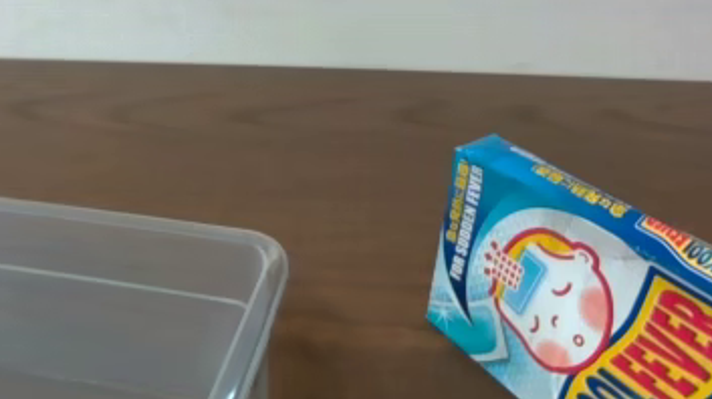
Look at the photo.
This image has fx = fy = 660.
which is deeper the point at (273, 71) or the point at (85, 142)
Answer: The point at (273, 71).
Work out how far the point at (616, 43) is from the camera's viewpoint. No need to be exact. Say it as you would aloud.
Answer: Fifty-nine centimetres.
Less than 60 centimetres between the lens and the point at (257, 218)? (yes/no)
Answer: Yes.
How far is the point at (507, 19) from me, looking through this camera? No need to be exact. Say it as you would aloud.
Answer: Fifty-eight centimetres.
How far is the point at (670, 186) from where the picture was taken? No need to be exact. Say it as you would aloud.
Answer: Forty-six centimetres.
